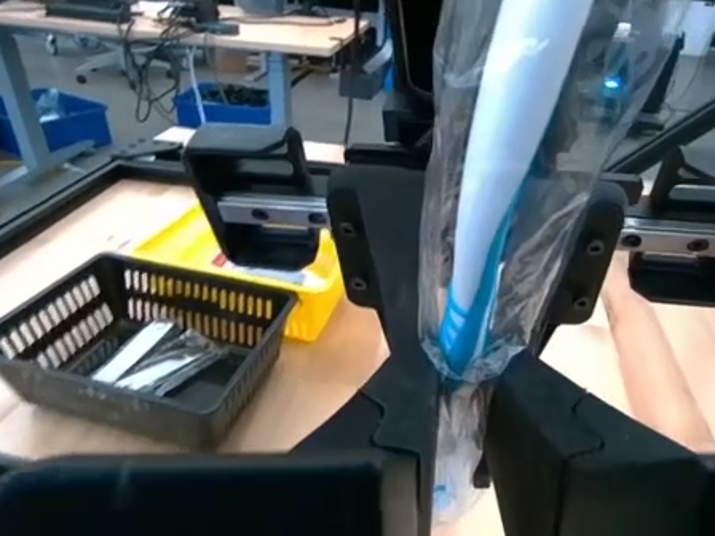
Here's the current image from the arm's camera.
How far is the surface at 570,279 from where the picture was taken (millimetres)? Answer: 152
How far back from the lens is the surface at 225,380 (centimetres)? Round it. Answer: 35
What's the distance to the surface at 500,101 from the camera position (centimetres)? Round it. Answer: 7
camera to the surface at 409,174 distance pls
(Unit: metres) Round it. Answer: 0.15
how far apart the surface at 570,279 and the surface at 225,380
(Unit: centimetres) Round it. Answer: 26
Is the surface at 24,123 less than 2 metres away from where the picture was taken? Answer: No
